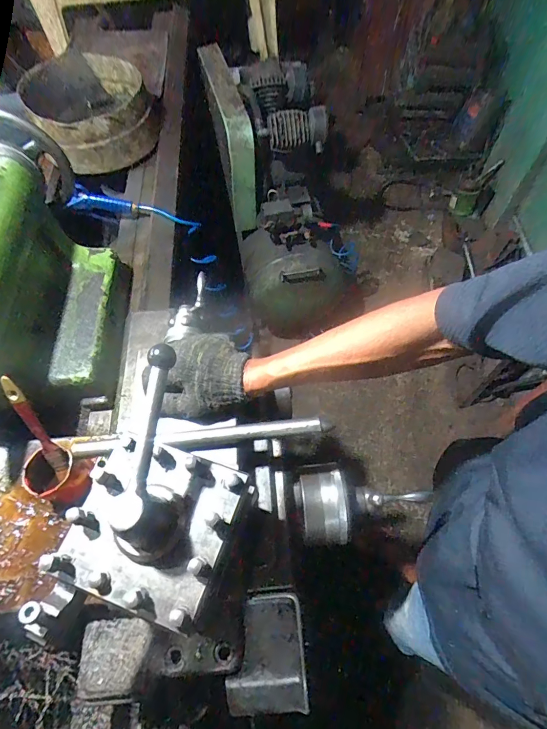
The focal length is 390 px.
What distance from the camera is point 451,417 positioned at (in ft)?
4.747

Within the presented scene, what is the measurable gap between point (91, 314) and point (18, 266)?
0.429ft

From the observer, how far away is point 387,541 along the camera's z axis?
1.149 meters

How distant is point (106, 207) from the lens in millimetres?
872

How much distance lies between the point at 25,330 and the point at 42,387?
9.3 cm

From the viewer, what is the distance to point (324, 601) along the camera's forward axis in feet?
3.776

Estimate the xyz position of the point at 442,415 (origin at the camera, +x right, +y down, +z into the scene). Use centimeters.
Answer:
(62.9, 19.2, 145.4)

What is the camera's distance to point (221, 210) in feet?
5.132

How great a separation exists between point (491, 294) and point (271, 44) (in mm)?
2074

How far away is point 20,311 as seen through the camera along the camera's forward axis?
1.927 ft

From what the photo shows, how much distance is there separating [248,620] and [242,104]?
1261 millimetres

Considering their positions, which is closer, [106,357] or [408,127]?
[106,357]

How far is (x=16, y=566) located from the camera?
486mm

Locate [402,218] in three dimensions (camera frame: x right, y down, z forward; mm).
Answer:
(621, -703, 1872)

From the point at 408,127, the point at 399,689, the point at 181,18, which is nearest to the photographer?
the point at 399,689

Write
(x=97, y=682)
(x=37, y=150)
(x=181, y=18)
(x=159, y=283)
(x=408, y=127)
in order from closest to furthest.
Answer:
1. (x=97, y=682)
2. (x=37, y=150)
3. (x=159, y=283)
4. (x=181, y=18)
5. (x=408, y=127)

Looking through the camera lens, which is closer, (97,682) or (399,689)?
(97,682)

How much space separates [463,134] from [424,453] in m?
1.446

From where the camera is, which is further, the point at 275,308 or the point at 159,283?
the point at 275,308

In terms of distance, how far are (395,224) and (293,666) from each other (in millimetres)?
1844

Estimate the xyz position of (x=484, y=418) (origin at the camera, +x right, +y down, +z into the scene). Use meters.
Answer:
(0.766, 0.198, 1.417)

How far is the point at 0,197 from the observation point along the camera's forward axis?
1.857 ft

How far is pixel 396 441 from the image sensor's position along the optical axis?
1447 millimetres
